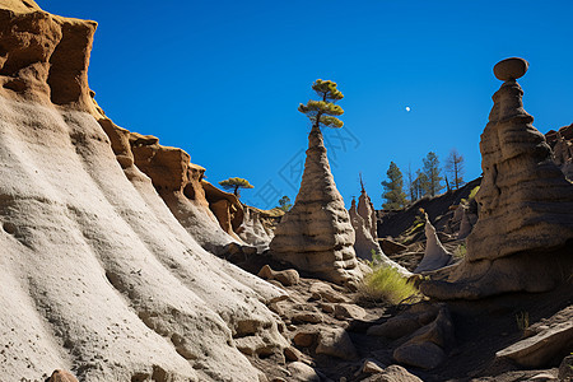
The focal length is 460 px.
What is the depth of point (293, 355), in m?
6.531
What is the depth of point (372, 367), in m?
5.875
